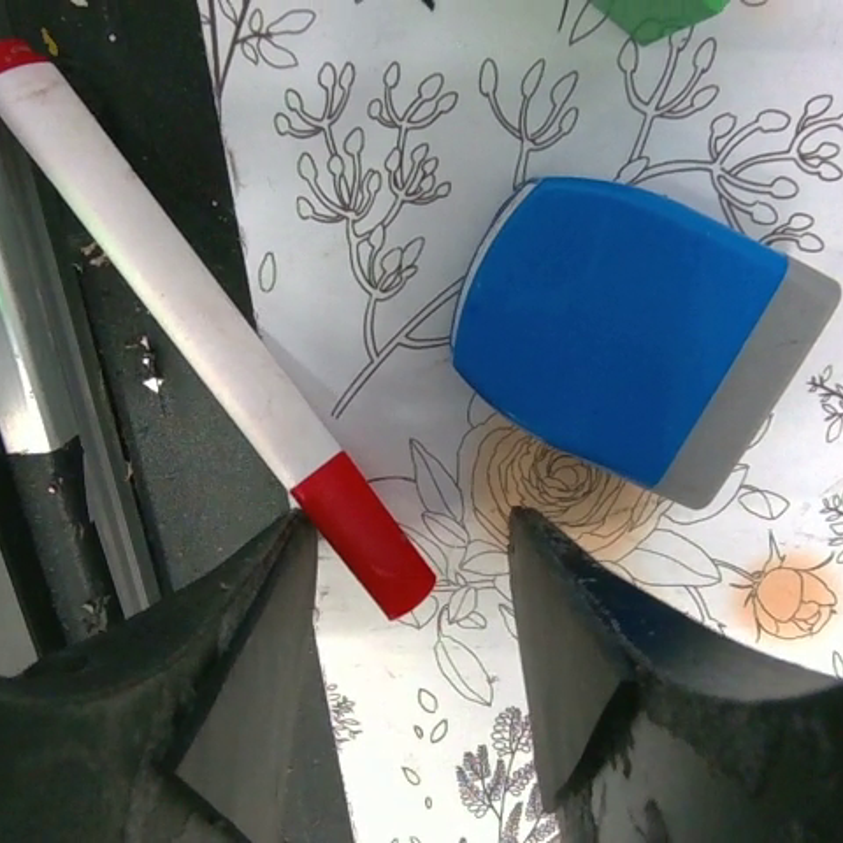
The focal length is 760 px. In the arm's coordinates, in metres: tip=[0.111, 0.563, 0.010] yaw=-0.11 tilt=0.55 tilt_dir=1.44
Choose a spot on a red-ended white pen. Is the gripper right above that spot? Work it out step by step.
Red-ended white pen: at (32, 97)
Where the gripper would land: (410, 523)
Offset right in the image ~ -0.062 m
Offset up in the image ~ 0.078 m
Image right, in the arm's axes = (cos(yaw), sin(yaw)) = (cos(-0.11), sin(-0.11)) = (0.994, -0.110)
Image up, in the arm's axes = (-sin(yaw), cos(yaw)) = (0.110, 0.994)
Move = offset right * image right + offset up * image up = -0.062 * (0.994, -0.110) + 0.078 * (0.110, 0.994) = (-0.053, 0.084) m
New position = tip + move = (0.111, 0.563) + (-0.053, 0.084) = (0.058, 0.647) m
Distance to move = sqrt((-0.053)**2 + 0.084**2) = 0.099 m
Lined up (within 0.02 m)? 0.099 >= 0.02, so no
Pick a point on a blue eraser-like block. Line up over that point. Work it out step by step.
Blue eraser-like block: at (638, 324)
Where the gripper would land: (410, 523)
Offset right in the image ~ 0.036 m
Offset up in the image ~ 0.042 m
Image right, in the arm's axes = (cos(yaw), sin(yaw)) = (cos(-0.11), sin(-0.11)) = (0.994, -0.110)
Image up, in the arm's axes = (-sin(yaw), cos(yaw)) = (0.110, 0.994)
Move = offset right * image right + offset up * image up = 0.036 * (0.994, -0.110) + 0.042 * (0.110, 0.994) = (0.040, 0.038) m
New position = tip + move = (0.111, 0.563) + (0.040, 0.038) = (0.151, 0.601) m
Distance to move = sqrt(0.040**2 + 0.038**2) = 0.055 m
Lined up before the move (within 0.02 m)? 0.055 >= 0.02, so no
